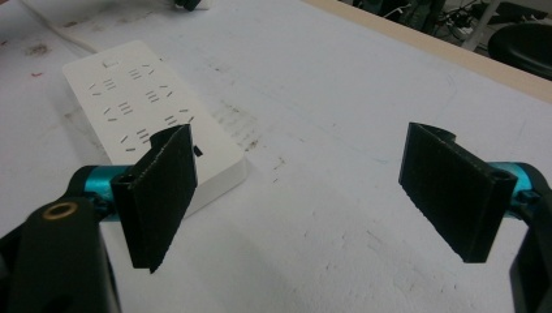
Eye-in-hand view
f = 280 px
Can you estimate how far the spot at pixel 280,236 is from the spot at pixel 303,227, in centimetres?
1.9
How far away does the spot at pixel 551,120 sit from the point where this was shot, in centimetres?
29.1
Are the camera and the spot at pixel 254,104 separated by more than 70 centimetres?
no
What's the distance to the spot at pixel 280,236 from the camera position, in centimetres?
21.1
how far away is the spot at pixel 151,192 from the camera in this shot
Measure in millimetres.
79
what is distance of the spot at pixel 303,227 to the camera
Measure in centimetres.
21.6
